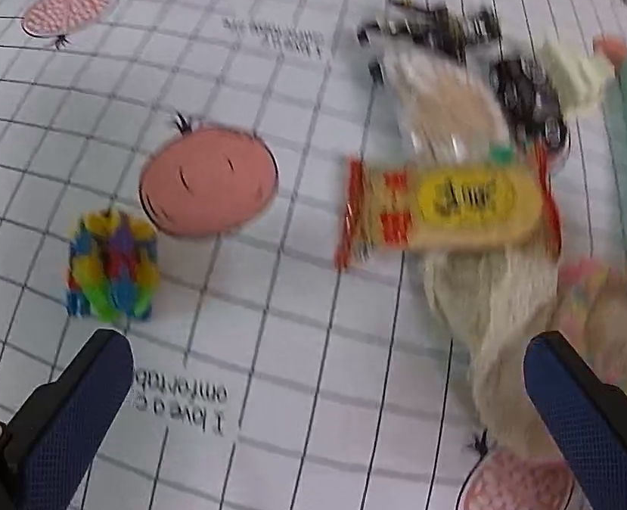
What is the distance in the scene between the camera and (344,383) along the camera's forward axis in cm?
19.5

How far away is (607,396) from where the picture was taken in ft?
0.253

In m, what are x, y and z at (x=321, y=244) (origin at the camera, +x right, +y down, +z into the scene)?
(0.004, -0.005, 0.217)

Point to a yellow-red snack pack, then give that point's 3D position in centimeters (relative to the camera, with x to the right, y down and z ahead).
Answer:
(449,204), at (5.6, -2.0, 18.5)

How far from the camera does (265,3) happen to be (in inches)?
10.80

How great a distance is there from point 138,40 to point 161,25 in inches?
0.74

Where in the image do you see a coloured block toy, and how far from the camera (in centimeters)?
(113, 265), 16.7 centimeters

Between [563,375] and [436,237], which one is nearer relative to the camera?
[563,375]

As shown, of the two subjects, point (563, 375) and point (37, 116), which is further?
point (37, 116)

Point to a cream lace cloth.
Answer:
[510, 325]

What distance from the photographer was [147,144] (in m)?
0.225

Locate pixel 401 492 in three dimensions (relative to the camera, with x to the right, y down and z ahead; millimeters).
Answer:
(37, 104, 180)

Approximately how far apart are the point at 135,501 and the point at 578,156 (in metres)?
0.311

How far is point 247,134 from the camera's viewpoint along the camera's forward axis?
23.4 centimetres

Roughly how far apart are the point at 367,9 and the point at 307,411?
25.4 centimetres

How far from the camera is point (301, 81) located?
0.252m

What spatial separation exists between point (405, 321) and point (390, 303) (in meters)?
0.011

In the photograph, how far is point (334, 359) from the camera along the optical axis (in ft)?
0.652

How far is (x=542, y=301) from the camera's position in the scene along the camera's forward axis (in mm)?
167

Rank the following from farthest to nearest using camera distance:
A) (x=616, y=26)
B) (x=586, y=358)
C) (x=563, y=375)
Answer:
(x=616, y=26), (x=586, y=358), (x=563, y=375)
